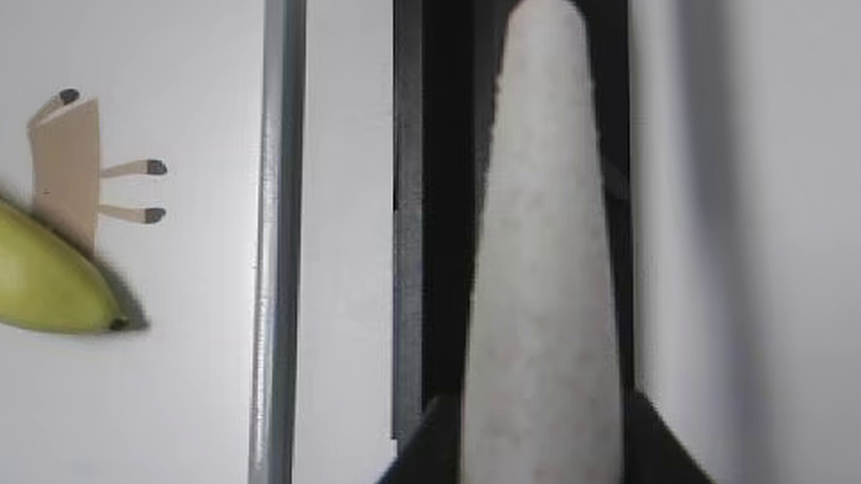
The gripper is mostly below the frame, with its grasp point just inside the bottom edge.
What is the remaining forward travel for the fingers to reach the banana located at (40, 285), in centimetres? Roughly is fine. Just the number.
14
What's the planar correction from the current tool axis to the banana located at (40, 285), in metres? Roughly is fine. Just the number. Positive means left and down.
0.15, 0.04
